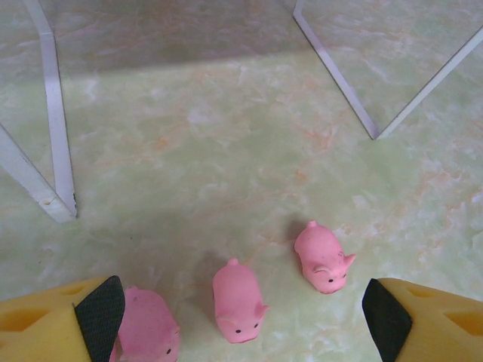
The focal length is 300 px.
The object referred to as the pink pig @ (240, 309) is roughly 4.6 centimetres long.
The estimated width of the pink pig @ (240, 309) is 3.0 centimetres.
The distance between the lens and the pink pig @ (240, 309) is 17.5 centimetres.
